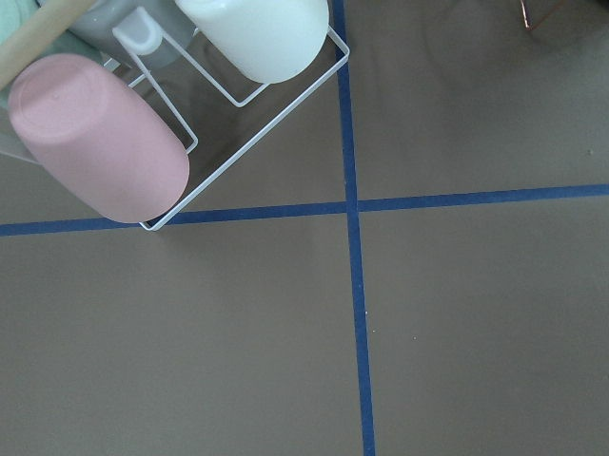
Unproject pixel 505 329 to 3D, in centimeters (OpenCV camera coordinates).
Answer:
(18.3, 9.0, 40.3)

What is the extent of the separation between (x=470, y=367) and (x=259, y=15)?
1.110 feet

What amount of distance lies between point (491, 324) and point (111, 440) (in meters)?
0.362

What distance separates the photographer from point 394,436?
0.397 meters

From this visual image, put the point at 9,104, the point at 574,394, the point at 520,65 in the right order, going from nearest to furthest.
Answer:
1. the point at 9,104
2. the point at 574,394
3. the point at 520,65

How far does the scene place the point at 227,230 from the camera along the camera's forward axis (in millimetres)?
416

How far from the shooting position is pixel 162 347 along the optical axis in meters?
0.407

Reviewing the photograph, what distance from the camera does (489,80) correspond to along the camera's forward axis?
41.9 cm

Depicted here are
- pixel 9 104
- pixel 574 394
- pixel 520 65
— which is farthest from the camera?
pixel 520 65

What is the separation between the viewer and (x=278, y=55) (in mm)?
266

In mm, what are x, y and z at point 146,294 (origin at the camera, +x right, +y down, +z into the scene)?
(-147, 59, 410)

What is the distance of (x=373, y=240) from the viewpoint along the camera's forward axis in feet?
1.360

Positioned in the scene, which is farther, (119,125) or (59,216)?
(59,216)

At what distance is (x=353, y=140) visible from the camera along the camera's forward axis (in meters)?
0.421

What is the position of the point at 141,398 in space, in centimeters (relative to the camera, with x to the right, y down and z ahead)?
(-15.0, 15.4, 40.5)

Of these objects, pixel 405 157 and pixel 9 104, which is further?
pixel 405 157

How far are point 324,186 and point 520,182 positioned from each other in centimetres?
18.2

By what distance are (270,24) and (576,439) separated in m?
0.420

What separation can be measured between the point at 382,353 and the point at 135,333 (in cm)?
22.6

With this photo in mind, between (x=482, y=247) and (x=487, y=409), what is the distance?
0.146 m

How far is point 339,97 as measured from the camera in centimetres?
42.2

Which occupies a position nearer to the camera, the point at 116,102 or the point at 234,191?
the point at 116,102

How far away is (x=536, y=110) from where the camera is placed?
418 millimetres
